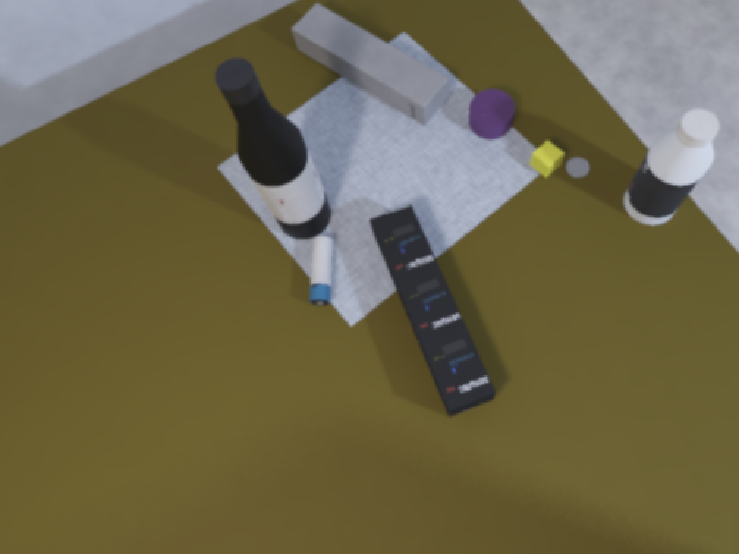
In this image, the box at (371, 63) is behind the bottle at (672, 167) by roughly 163 millimetres.
The distance from the camera to the cube at (546, 159) comes out to 624 millimetres.
Between pixel (692, 375) and pixel (733, 160), the lens is nearest to pixel (692, 375).
From the lens, pixel (406, 276) is about 580 millimetres away.
Pixel (634, 214) appears at a camera distance of 608 millimetres.
In the real scene, the box at (371, 63) and the cube at (546, 159) are separated by 226 millimetres, point to point.
